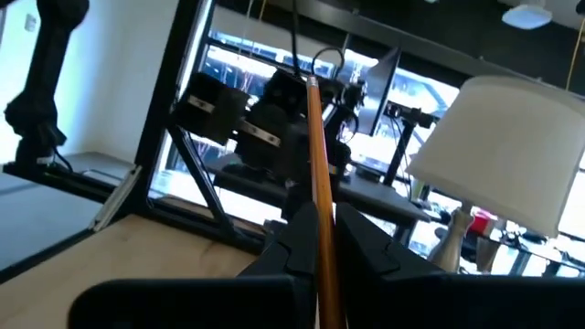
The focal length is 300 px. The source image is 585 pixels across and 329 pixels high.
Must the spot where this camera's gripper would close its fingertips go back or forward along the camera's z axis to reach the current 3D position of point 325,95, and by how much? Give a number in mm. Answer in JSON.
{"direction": "forward", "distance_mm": 224}

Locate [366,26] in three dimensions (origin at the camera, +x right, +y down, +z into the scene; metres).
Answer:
(0.869, -1.756, 3.759)

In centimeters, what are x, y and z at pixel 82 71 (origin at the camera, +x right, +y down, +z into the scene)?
(-211.7, -91.4, 287.8)

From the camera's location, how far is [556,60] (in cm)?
361.4

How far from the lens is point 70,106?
2.880 m

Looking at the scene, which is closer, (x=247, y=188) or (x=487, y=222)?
(x=247, y=188)

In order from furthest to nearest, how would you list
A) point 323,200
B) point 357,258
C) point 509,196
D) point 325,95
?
point 509,196
point 325,95
point 323,200
point 357,258

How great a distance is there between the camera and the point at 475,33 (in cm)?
363.9

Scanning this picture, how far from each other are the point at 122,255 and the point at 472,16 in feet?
14.524

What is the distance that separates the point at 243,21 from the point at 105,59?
5.082ft

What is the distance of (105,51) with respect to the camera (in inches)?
119.81

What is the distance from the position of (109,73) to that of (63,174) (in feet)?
10.192

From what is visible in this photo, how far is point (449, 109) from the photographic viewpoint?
554mm

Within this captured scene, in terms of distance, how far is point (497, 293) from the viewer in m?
0.035

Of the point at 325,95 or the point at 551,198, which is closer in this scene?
the point at 325,95

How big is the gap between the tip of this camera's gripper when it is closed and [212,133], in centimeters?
20.0

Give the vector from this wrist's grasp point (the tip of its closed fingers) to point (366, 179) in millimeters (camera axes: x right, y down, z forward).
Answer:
(311, 50, 1289)

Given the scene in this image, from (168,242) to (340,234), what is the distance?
0.567 metres

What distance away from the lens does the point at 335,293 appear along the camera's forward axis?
3.25 inches

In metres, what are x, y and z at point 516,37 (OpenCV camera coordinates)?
(2.682, -1.562, 3.612)

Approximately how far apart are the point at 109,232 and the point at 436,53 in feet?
13.504

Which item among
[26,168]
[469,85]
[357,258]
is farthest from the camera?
[26,168]

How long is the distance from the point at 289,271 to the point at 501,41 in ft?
15.176

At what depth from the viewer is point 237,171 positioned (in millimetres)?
1001

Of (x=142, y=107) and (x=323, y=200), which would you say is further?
(x=142, y=107)

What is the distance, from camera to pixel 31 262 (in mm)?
403

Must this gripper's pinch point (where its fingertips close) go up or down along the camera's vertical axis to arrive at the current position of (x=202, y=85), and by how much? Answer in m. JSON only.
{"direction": "up", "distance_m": 0.095}
